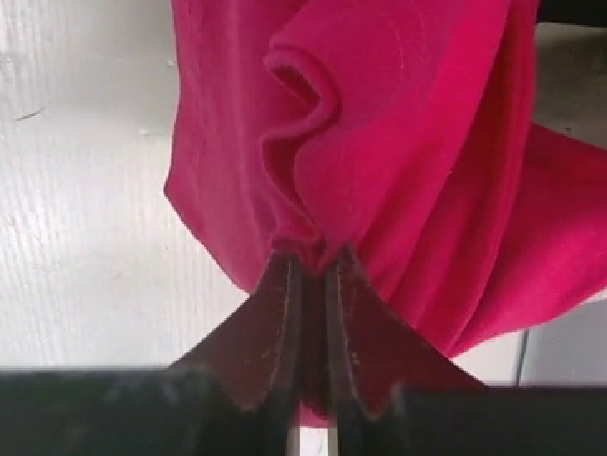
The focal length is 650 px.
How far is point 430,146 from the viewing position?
0.494 ft

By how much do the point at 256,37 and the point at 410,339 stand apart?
9.4 cm

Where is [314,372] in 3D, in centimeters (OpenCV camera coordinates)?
(0.2, 2.2, 10.2)

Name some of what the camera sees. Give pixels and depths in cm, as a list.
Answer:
- magenta-pink t-shirt [352, 20]: 13.5 cm

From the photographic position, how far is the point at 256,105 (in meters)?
0.152

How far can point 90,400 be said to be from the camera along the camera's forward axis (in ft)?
0.112

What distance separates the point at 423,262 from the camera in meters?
0.164

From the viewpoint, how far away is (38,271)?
318 mm

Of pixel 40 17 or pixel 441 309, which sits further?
pixel 40 17

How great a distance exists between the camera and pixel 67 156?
11.70 inches

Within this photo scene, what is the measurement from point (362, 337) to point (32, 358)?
0.962ft

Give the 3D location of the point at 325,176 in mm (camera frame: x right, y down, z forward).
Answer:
(5, -11, 132)

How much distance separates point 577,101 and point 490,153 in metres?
0.126

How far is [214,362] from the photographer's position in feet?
0.267

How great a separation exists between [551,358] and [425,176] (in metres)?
0.375

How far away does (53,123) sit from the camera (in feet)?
0.948

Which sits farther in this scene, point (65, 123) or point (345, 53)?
point (65, 123)

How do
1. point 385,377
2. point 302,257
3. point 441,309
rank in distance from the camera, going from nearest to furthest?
point 385,377 < point 302,257 < point 441,309
